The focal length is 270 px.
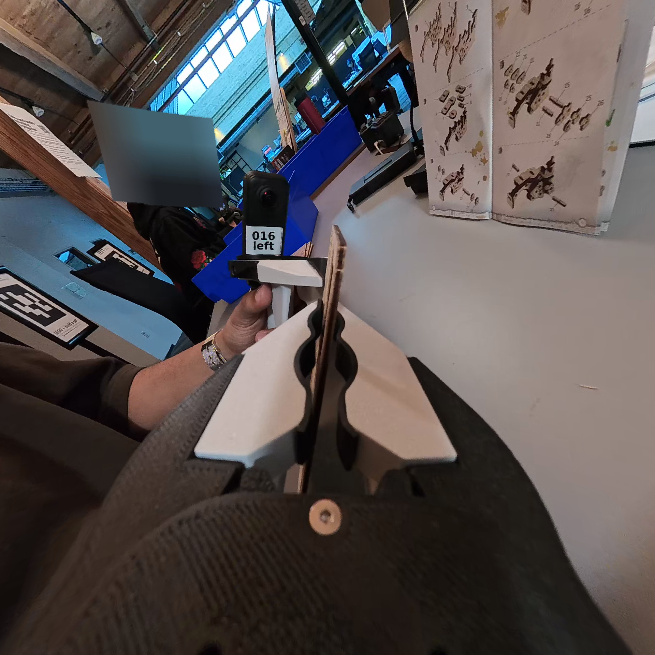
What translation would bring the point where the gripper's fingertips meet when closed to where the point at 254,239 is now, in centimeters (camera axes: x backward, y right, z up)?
(-13.8, -7.8, 7.9)

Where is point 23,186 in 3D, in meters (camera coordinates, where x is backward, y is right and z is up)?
(-3.953, -4.370, 2.034)

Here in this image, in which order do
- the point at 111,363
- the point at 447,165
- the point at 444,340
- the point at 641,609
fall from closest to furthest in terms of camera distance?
the point at 641,609 → the point at 444,340 → the point at 447,165 → the point at 111,363

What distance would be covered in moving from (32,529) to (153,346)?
4.554m

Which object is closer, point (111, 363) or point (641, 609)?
point (641, 609)

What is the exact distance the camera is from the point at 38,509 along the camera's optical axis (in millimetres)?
231

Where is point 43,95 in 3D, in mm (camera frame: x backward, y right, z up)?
(-3770, -3892, 3185)

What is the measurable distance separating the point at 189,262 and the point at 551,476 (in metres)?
1.287

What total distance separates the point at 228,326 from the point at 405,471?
25.9cm

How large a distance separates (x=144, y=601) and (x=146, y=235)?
59.17 inches

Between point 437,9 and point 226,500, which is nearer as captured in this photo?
point 226,500

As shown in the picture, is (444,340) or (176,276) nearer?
(444,340)

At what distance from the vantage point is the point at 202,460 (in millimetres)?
63

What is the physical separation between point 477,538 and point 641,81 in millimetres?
218

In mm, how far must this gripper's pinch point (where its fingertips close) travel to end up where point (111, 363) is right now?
377

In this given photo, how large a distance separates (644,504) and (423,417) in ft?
0.321

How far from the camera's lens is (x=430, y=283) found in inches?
9.67

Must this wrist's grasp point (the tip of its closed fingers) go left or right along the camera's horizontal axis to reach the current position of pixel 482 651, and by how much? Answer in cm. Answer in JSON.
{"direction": "right", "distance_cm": 2.1}

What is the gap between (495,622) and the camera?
0.128ft

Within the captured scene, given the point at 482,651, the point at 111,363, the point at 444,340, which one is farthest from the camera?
the point at 111,363

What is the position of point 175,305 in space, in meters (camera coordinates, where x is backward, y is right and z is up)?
(-1.282, -0.708, 0.103)

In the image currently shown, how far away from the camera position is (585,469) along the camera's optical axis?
112mm

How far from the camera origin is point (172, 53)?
4674 millimetres

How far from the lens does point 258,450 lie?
0.065m

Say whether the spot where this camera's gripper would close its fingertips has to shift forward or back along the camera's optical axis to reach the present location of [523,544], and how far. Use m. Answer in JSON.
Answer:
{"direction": "back", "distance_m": 0.103}

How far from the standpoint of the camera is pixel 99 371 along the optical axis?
0.360 m

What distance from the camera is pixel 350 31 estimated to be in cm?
453.1
